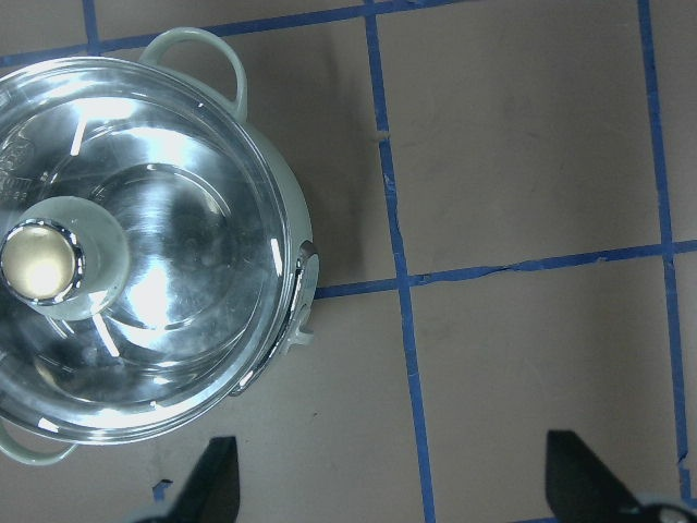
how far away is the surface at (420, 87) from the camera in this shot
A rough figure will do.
The distance between the lens and the surface at (420, 87) is 44 cm.
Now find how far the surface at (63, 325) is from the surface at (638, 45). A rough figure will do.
The vector from the surface at (638, 45) to the surface at (63, 325) has a length of 50 cm.
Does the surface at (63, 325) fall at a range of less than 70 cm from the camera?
yes
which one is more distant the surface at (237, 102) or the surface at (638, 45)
Of the pair the surface at (237, 102) and the surface at (638, 45), the one farther out is the surface at (638, 45).
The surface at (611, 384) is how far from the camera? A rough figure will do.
The distance between the lens and the surface at (611, 384) is 45 cm.
